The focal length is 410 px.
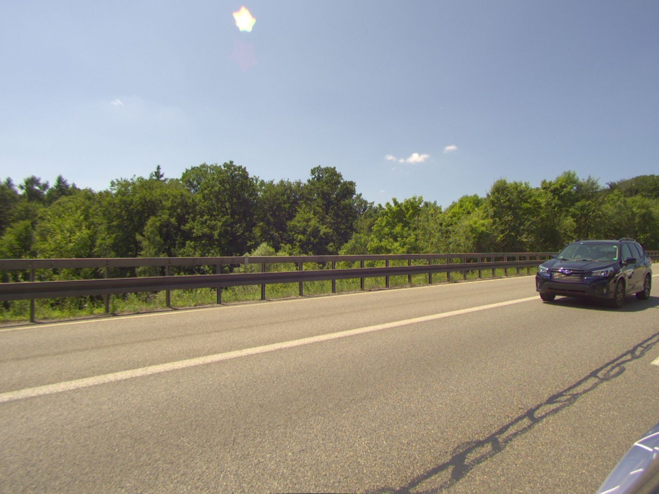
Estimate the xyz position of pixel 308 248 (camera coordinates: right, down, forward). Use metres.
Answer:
(-3.25, 0.13, 61.95)

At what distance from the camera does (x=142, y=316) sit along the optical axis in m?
8.20

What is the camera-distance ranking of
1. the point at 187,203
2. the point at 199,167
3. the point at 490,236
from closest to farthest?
1. the point at 490,236
2. the point at 187,203
3. the point at 199,167

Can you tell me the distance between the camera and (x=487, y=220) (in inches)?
1243

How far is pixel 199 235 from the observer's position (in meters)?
52.8

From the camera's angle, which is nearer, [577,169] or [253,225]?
[577,169]

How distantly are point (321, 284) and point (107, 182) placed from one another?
5550 centimetres

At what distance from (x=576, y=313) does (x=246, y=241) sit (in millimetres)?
47978

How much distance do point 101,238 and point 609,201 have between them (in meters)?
67.8

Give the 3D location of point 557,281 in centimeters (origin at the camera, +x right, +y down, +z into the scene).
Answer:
(578, 85, 1053)

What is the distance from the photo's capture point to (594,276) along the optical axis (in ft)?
32.8

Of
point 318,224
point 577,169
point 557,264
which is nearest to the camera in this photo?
point 557,264

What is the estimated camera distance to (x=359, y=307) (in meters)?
9.59

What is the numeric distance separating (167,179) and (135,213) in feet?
25.4

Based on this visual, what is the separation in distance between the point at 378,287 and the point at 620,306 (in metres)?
6.84

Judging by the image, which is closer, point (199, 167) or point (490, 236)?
point (490, 236)

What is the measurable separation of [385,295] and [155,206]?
200ft

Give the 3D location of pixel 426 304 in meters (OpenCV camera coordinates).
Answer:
(2.39, 1.38, 10.19)

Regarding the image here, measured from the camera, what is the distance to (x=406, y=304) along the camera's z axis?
10.4 metres

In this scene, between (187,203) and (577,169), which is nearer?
(577,169)

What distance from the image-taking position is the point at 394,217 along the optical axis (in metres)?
36.3

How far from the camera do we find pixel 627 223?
61834 millimetres

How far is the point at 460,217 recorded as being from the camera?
36.6 m
